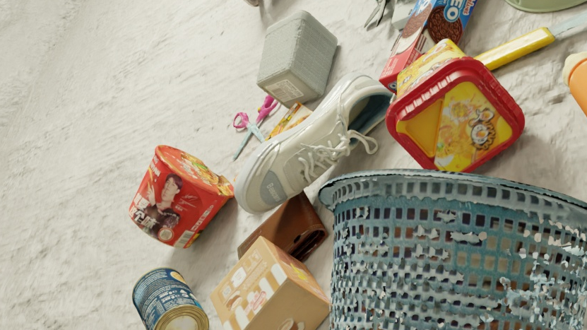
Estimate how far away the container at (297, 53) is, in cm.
99.9
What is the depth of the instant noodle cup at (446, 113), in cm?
69.0
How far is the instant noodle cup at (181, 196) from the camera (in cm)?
96.8
